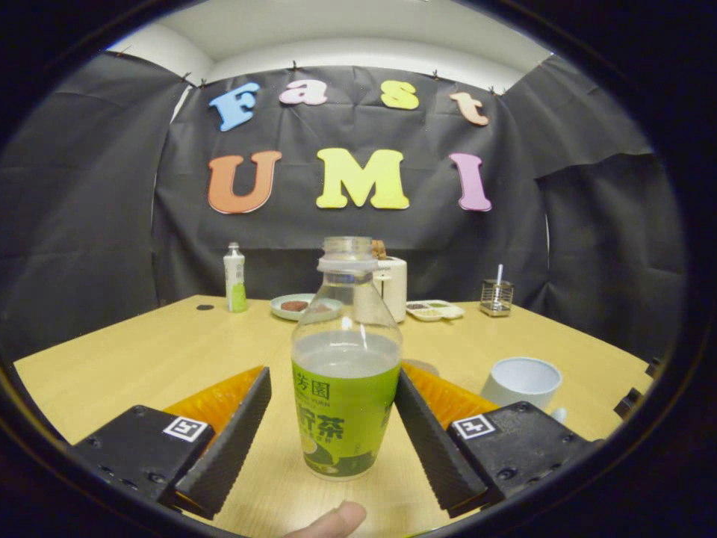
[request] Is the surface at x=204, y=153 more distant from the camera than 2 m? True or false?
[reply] false
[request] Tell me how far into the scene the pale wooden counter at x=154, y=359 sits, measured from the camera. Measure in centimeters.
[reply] approximately 25.2 cm
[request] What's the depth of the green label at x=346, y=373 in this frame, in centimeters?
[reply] approximately 10.3 cm
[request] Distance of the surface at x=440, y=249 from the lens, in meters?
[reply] approximately 0.843 m
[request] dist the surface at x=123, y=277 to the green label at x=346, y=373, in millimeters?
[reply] approximately 962 mm
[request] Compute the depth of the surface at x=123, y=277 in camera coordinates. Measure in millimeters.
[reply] approximately 560 mm
